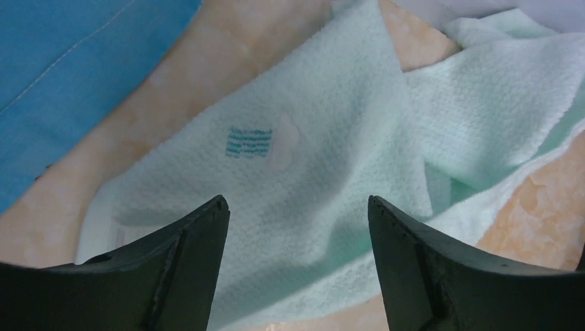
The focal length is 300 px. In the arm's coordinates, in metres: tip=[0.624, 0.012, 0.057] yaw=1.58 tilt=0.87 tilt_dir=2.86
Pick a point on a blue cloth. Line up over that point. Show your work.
Blue cloth: pixel (84, 47)
Where the gripper would land: (293, 201)
Gap right in the image ≈ -0.093 m
Gap up in the image ≈ 0.071 m
Image right, in the arm's axes = (cos(yaw), sin(yaw)) = (cos(1.58), sin(1.58)) = (-0.009, 1.000)
Image up, in the arm's axes = (-sin(yaw), cos(yaw)) = (-1.000, -0.009)
Move = gap right · image right + gap up · image up = -0.093 · (-0.009, 1.000) + 0.071 · (-1.000, -0.009) = (-0.070, -0.094) m
New position = tip + move = (0.624, 0.012) + (-0.070, -0.094) = (0.554, -0.082) m
Length of the move = √((-0.070)² + (-0.094)²) = 0.117 m
Already lined up (within 0.02 m)? 0.117 ≥ 0.02, so no
